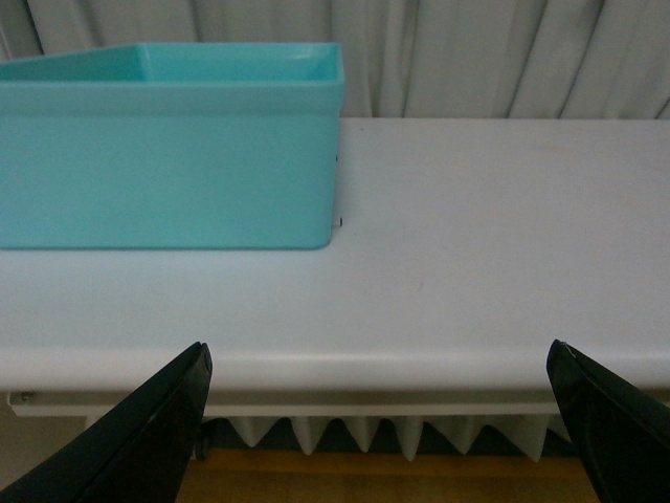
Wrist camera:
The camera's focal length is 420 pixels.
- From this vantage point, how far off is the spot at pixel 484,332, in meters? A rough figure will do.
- 0.25 meters
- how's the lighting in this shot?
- it's fairly dim and soft, with no harsh glare.
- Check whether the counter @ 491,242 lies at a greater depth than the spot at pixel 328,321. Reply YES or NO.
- YES
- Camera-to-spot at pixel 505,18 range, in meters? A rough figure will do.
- 0.52 meters
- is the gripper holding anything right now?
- no, nothing
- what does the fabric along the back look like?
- pale grey with vertical folds
